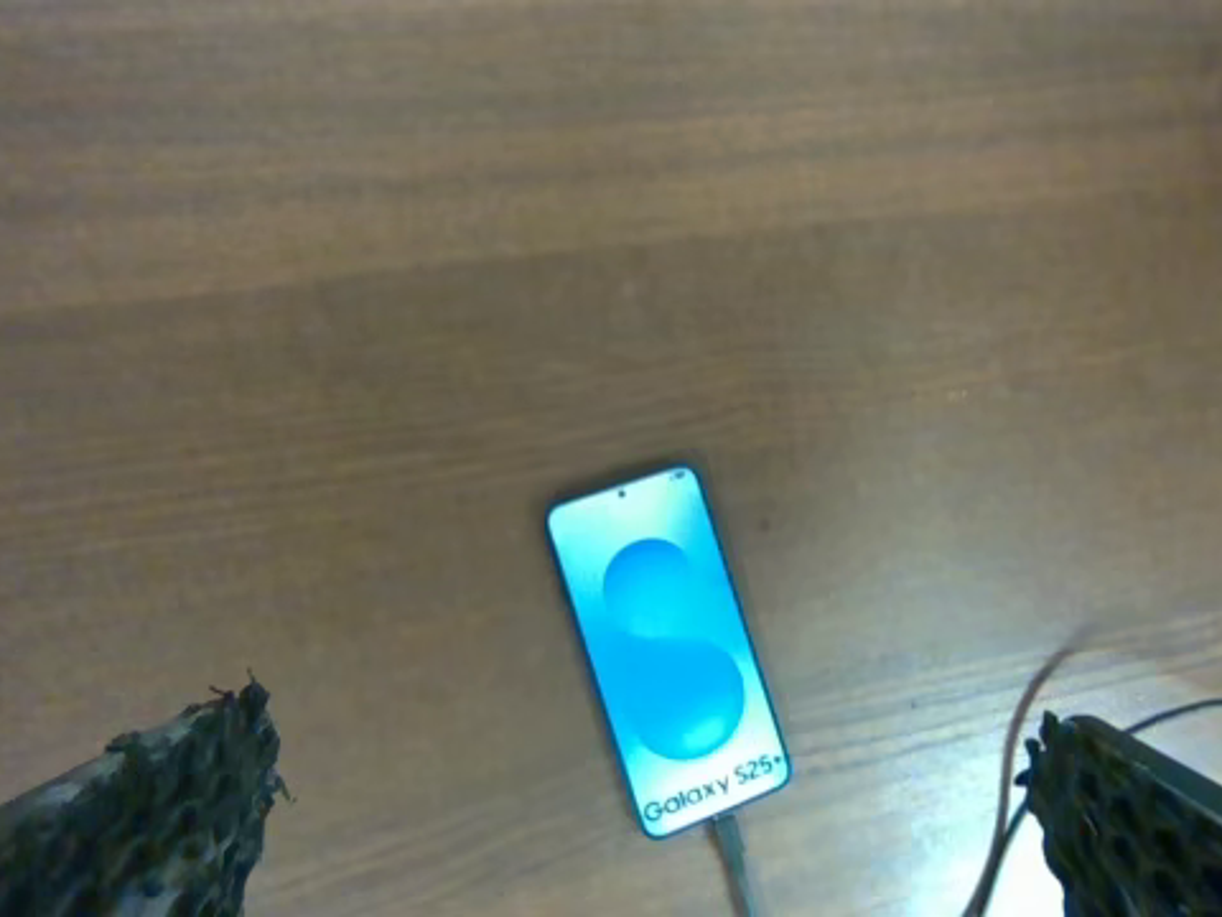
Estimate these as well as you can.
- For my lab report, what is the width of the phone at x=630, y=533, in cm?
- 7.2 cm
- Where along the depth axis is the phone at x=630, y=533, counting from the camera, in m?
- 0.375 m
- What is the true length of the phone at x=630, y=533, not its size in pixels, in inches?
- 6.2 in
